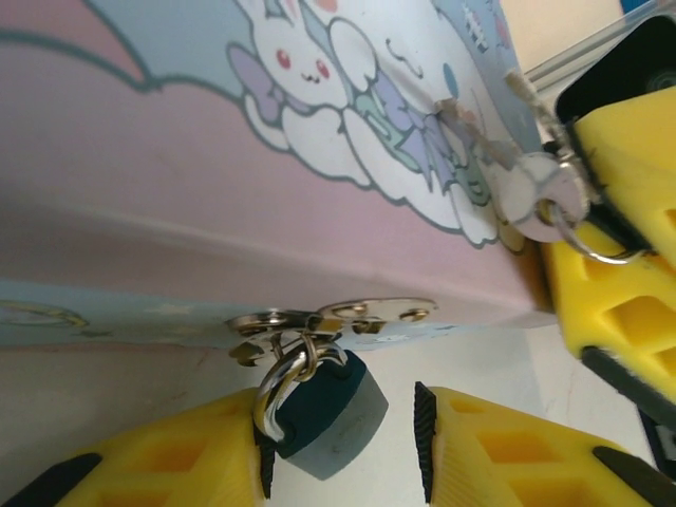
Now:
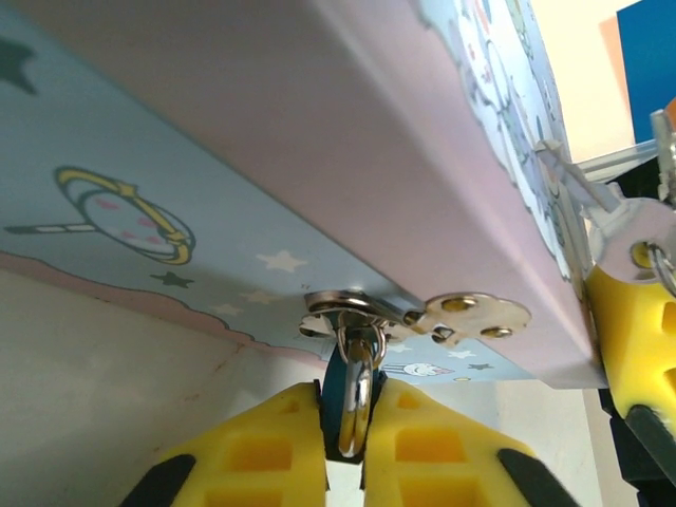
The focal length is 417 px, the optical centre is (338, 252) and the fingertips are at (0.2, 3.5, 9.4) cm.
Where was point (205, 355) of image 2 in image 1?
[182, 363]
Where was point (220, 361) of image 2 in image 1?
[198, 361]
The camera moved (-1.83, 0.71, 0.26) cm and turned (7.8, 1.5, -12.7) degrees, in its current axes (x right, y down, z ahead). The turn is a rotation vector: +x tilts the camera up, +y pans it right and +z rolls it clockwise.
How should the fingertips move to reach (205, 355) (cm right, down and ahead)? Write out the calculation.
Same point in image 1: (182, 363)
Lens distortion: small
Corrected for the turn = (182, 363) rotated by (-7.8, -1.5, 12.7) degrees = (134, 386)
Parallax in x = 134 - 205 = -71 px
Pixels from centre = 134 - 338 = -204 px
Depth = (focal length · move right - pixels from centre · move ahead) / parallax = (417 · (-1.83) - (-204) · 0.26) / (-71) = (-763.11 - (-53.04)) / (-71) = -710.07 / (-71) = 10.0 cm
Right of the camera = (x - centre x) · depth / focal length = (205 - 338) · 10.0 / 417 = -3.2 cm
Down from the camera = (y - centre y) · depth / focal length = (355 - 252) · 10.0 / 417 = 2.5 cm
From the fingertips = (right, down, depth) - fingertips = (-3.2, 2.5, 10.0) - (0.2, 3.5, 9.4) = (-3.4, -1.0, 0.6) cm
Between the fingers? maybe
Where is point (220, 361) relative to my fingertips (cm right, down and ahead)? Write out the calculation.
Same point in image 1: (198, 361)
Lens distortion: small
Corrected for the turn = (198, 361) rotated by (-7.8, -1.5, 12.7) degrees = (152, 388)
Parallax in x = 152 - 220 = -68 px
Pixels from centre = 152 - 338 = -186 px
Depth = (focal length · move right - pixels from centre · move ahead) / parallax = (417 · (-1.83) - (-186) · 0.26) / (-68) = (-763.11 - (-48.36)) / (-68) = -714.75 / (-68) = 10.5 cm
Right of the camera = (x - centre x) · depth / focal length = (220 - 338) · 10.5 / 417 = -3.0 cm
Down from the camera = (y - centre y) · depth / focal length = (361 - 252) · 10.5 / 417 = 2.7 cm
From the fingertips = (right, down, depth) - fingertips = (-3.0, 2.7, 10.5) - (0.2, 3.5, 9.4) = (-3.2, -0.8, 1.1) cm
Between the fingers? maybe
